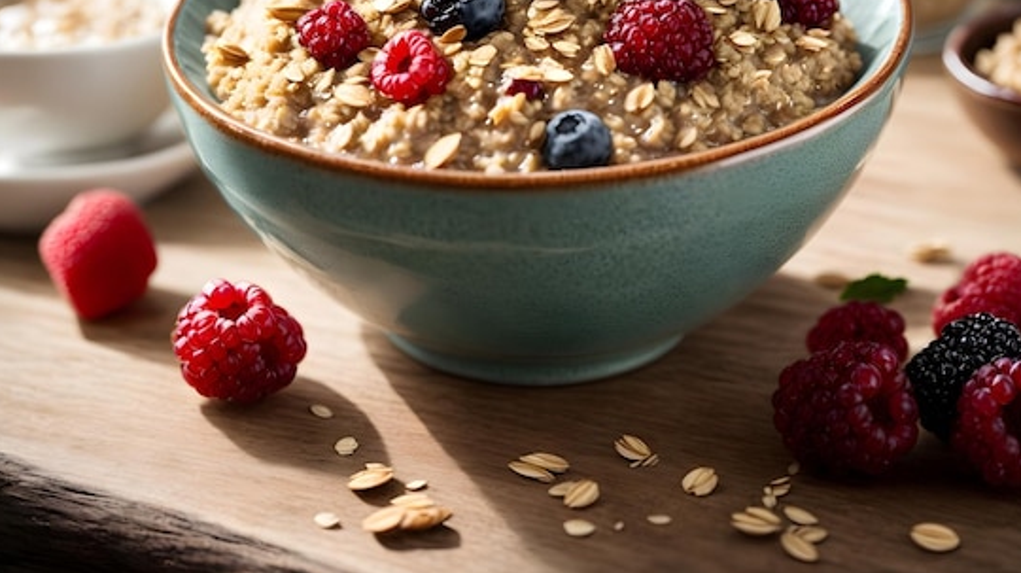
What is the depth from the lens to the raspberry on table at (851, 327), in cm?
55.0
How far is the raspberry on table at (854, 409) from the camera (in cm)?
51.4
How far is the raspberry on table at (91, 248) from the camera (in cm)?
57.5
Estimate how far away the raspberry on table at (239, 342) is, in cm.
53.6
